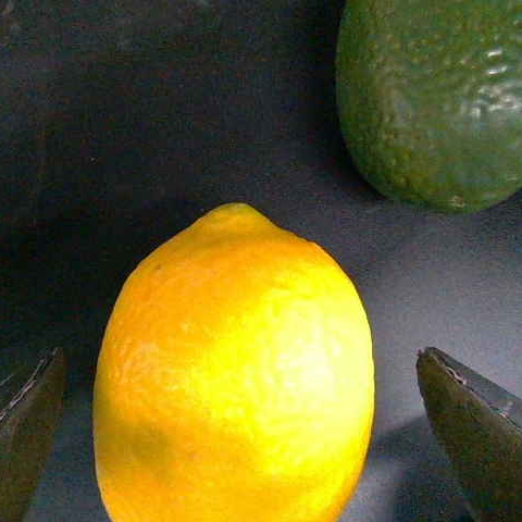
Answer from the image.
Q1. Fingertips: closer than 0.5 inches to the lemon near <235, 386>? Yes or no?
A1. no

